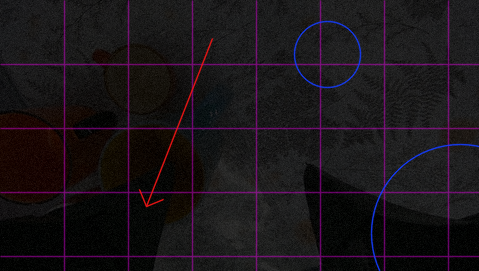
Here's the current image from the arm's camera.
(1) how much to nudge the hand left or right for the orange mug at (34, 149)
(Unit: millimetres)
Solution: left: 225 millimetres
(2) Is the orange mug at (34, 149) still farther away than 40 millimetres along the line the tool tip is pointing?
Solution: yes
